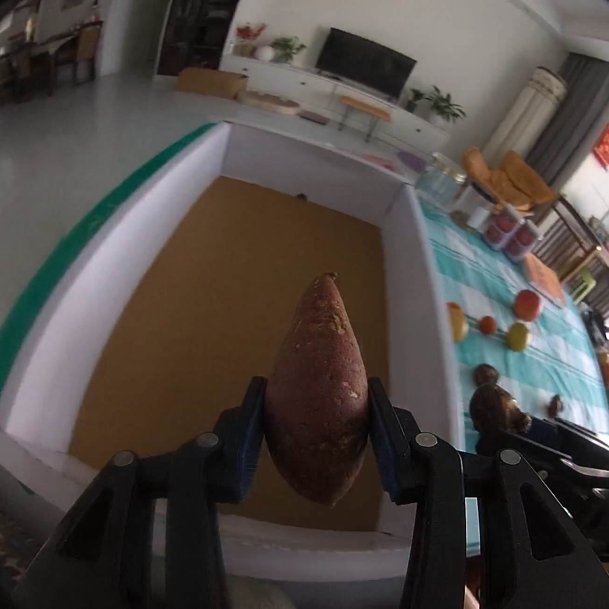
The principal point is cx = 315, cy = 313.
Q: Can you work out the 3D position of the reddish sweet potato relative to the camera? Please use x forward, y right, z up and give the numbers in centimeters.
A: (8.9, 0.1, -3.6)
